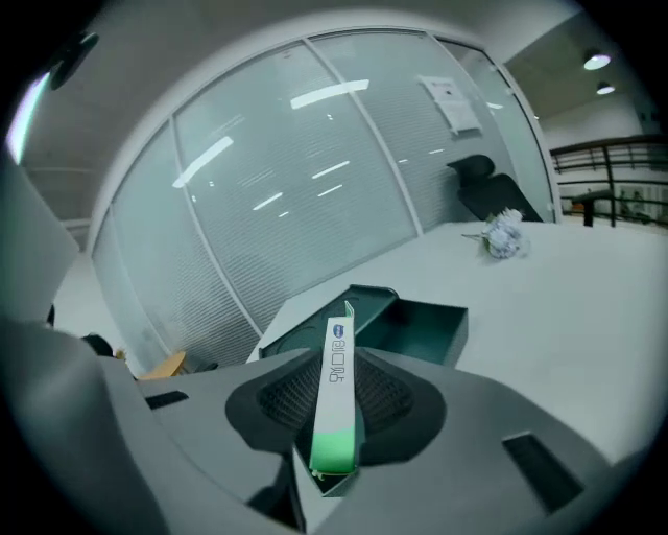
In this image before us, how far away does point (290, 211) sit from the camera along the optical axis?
787mm

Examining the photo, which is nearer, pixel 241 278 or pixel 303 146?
pixel 303 146

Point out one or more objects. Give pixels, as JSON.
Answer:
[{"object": "bandage box", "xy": [335, 409]}, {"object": "open box", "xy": [424, 326]}]

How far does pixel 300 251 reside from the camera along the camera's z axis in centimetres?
83.4

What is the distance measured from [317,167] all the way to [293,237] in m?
0.393

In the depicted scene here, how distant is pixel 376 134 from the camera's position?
0.699m

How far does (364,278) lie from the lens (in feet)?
2.108

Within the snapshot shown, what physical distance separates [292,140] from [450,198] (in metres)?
0.966

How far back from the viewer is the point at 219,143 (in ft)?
2.205

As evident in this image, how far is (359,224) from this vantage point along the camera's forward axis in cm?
81.1

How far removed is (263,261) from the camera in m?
0.839

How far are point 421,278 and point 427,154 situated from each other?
0.807 metres

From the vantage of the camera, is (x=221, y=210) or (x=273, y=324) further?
(x=221, y=210)

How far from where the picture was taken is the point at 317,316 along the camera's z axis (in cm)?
31.7

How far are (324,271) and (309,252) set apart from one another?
130mm

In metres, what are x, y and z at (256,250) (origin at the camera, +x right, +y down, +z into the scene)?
(-0.443, -0.098, 0.824)

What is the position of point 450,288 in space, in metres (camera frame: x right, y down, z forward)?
(0.276, 0.051, 0.328)

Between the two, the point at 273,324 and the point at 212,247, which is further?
the point at 212,247
